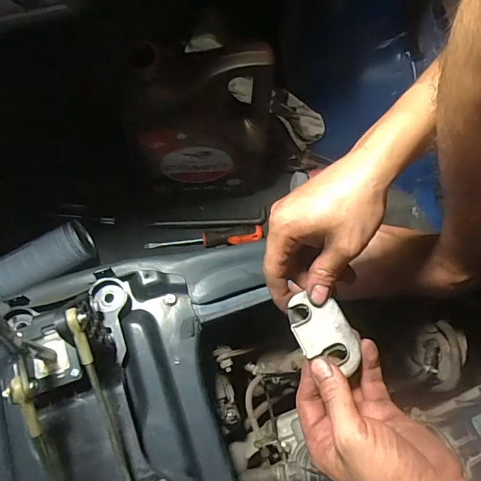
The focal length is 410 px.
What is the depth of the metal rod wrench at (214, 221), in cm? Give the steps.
Opposite edges: (149, 227), (267, 212)
Physical size across the view ≈ 20.7 cm
Size in pixels = √((267 − 149)² + (227 − 212)²) = 119 px
Depth = focal length × physical size / size in pixels = 410 × 20.7 / 119 = 71.3 cm
